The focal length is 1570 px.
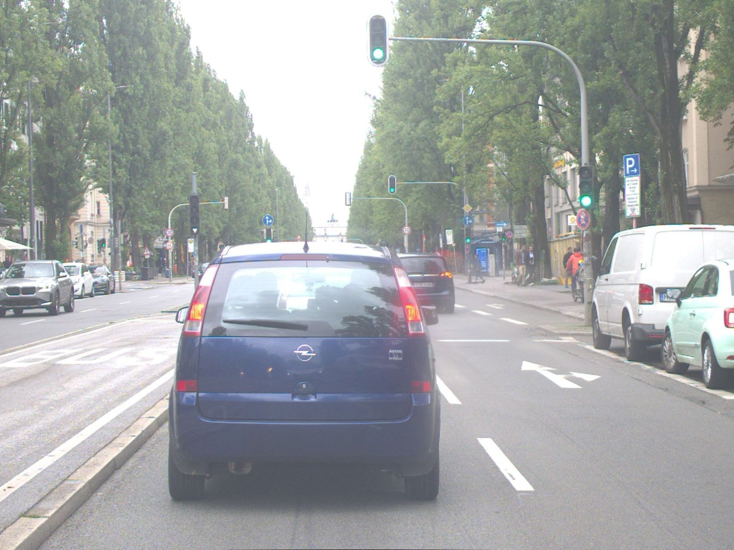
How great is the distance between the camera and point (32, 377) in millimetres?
18062

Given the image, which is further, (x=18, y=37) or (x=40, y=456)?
(x=18, y=37)

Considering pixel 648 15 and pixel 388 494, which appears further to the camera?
pixel 648 15

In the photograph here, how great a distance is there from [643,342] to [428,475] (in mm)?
14122

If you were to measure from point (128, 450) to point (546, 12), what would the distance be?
4279cm

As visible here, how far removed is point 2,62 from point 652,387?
5437cm

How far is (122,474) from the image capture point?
10694mm

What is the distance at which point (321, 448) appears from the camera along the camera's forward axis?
8.94m

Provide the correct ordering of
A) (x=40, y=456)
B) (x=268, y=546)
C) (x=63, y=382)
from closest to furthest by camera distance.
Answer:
(x=268, y=546)
(x=40, y=456)
(x=63, y=382)

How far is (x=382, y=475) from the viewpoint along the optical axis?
9.76 m

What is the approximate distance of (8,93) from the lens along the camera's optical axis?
246 feet

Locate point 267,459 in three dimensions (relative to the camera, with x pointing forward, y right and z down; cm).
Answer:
(863, -55, 101)

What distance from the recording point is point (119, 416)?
13.7 meters

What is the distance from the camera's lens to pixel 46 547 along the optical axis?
799 centimetres

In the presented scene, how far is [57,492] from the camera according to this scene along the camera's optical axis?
9.51 metres

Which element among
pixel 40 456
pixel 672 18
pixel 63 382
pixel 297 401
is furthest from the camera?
pixel 672 18

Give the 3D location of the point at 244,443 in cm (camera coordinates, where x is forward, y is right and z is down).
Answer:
(897, -70, 96)

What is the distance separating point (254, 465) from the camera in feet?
29.5

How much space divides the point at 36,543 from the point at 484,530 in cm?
253

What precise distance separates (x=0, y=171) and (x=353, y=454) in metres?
60.8

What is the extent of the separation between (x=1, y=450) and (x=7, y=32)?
58.8m

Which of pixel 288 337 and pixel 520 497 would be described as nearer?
pixel 288 337

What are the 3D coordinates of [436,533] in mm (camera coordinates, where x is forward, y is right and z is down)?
(8727, 386, 1427)
